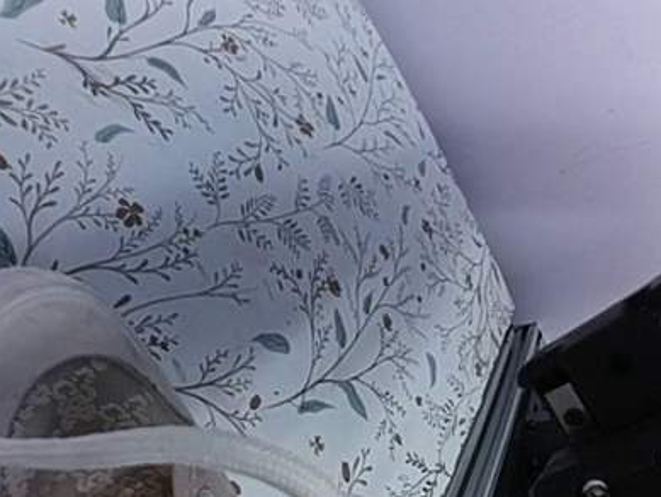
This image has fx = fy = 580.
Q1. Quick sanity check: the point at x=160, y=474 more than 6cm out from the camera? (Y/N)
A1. Y

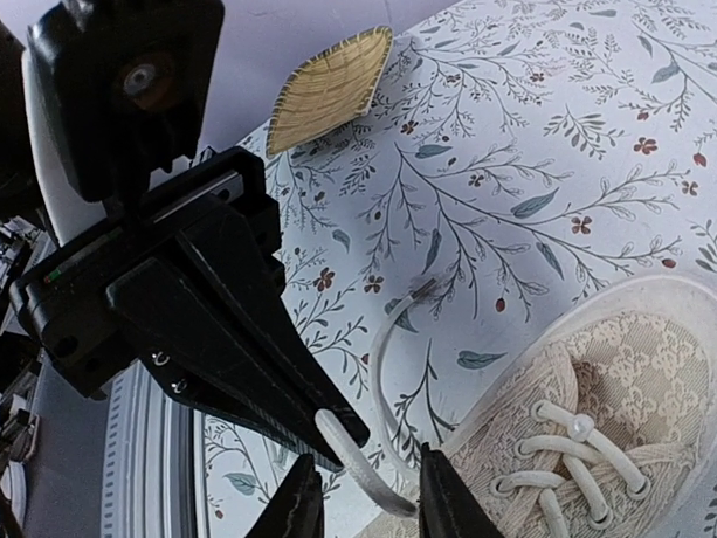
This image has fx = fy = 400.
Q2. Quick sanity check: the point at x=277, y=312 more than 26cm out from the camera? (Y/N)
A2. N

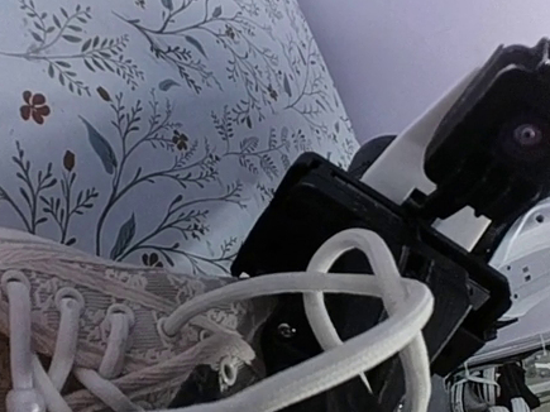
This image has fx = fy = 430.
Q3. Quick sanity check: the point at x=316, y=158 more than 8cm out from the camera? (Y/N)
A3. Y

